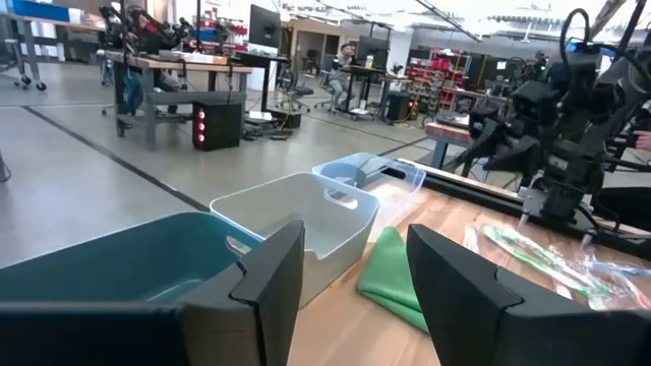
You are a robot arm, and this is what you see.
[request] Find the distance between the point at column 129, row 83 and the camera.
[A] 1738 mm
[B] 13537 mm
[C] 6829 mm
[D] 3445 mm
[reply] [D]
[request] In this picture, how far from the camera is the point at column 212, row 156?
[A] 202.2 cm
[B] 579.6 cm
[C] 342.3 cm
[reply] [C]
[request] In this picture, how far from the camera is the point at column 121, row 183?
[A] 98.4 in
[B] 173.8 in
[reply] [A]
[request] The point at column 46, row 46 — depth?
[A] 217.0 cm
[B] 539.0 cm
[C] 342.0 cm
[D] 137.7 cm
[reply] [B]
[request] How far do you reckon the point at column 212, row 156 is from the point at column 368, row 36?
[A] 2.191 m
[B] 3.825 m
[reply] [B]
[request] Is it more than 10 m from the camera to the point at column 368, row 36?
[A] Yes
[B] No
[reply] [B]
